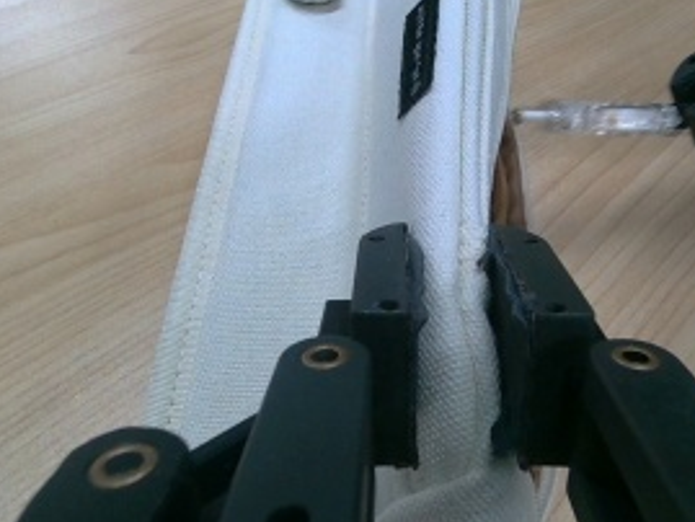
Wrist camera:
What's the depth to the black label @ [422, 50]? A rough figure will do.
=> 0.16m
Checking: how far is the spot at pixel [608, 427] from my camera right now? A rough figure will do.
=> 0.06m
Which has the lower depth value, the spot at pixel [143, 223] or the spot at pixel [693, 515]?
=> the spot at pixel [693, 515]
I'd like the distance from the camera to the spot at pixel [399, 311]. A rough figure will do.
=> 0.08m
Guess how far the spot at pixel [60, 14] is from the lens. A rough figure will do.
=> 0.25m
